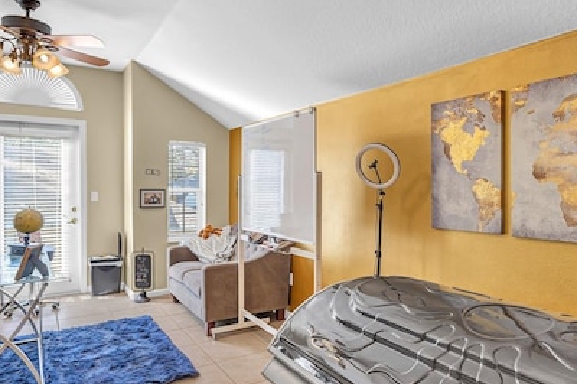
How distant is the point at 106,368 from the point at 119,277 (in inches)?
90.9

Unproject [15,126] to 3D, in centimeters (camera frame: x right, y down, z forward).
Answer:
(-315, -77, 525)

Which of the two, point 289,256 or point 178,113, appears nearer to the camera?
point 289,256

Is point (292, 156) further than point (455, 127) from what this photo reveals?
Yes

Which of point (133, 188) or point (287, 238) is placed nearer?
point (287, 238)

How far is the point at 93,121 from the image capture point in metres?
5.56

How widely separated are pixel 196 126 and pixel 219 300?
263cm

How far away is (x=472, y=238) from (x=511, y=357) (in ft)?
4.37

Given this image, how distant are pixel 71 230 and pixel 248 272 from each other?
2.76 meters

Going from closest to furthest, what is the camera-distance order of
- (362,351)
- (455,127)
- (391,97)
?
1. (362,351)
2. (455,127)
3. (391,97)

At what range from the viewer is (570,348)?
1.21m

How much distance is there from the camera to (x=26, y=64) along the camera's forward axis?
344 cm

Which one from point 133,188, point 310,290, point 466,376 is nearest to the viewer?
point 466,376

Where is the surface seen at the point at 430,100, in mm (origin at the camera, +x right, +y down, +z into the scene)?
(1001, -641, 2759)

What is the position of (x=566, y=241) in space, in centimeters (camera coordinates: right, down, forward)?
(143, 26, 195)

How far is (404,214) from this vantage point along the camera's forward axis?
9.80 ft

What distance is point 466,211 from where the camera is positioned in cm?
247

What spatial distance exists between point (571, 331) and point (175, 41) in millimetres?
4006

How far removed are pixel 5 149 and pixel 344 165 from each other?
4.09 m

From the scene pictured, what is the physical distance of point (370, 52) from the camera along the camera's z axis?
2794 millimetres

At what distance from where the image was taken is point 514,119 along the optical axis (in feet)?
7.21

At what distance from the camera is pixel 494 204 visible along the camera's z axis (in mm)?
2304

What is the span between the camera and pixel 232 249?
4.80 m
